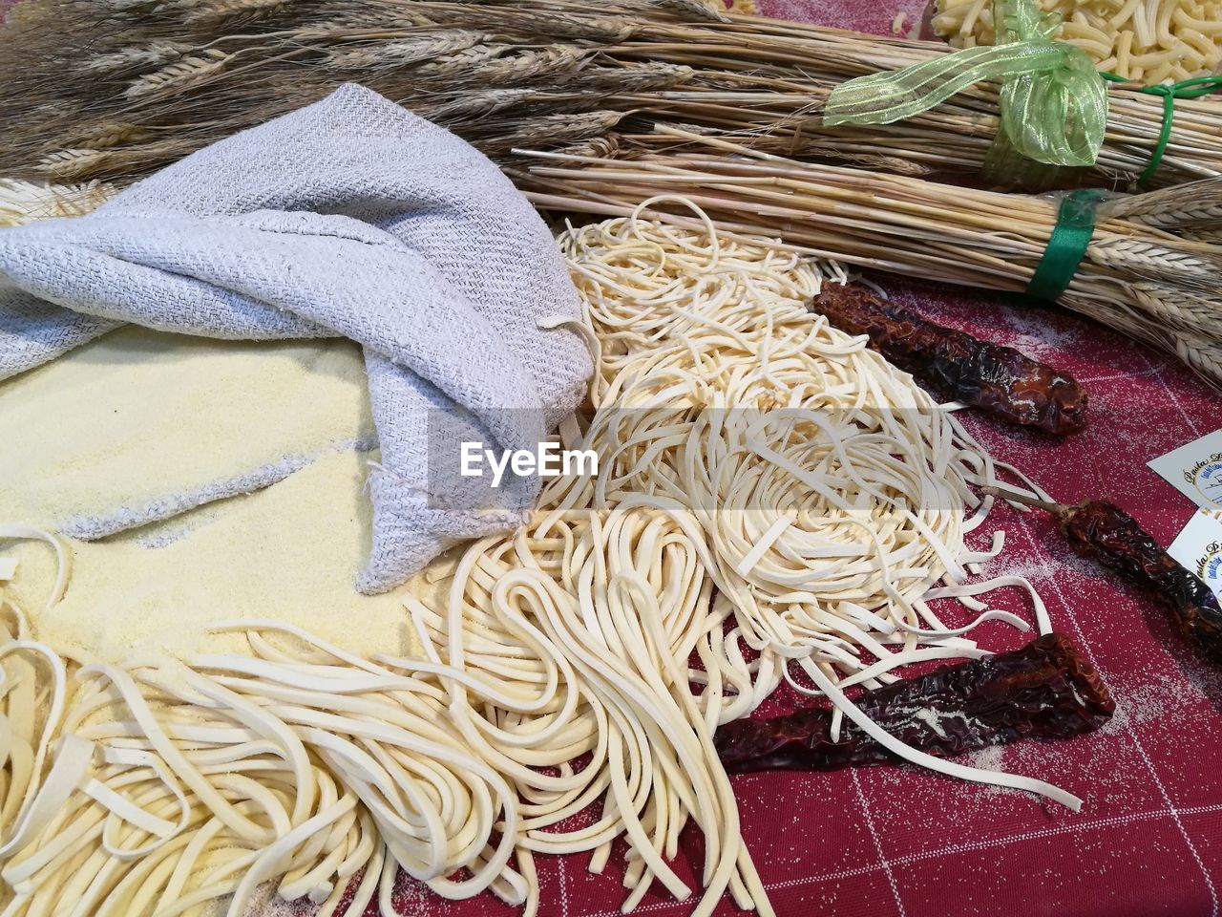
What is the distance between the dried chili pepper seen at (x=937, y=714) and the green satin ribbon tie seen at (x=1065, y=245), measured point to point in centimeters?
19.9 centimetres
With the dried chili pepper seen at (x=937, y=714) as zero, what's the depth of the green satin ribbon tie seen at (x=1065, y=245) in centimeters?
8.2 centimetres
Report the depth value at the surface at (x=824, y=690). Give it in centimeters.
28.4 centimetres
What distance is there between the surface at (x=238, y=36) and the surface at (x=824, y=690) in centimeters?
32.3 centimetres
Quick sanity check: the surface at (x=297, y=341) more than 40 centimetres out from the camera? Answer yes or no.
no
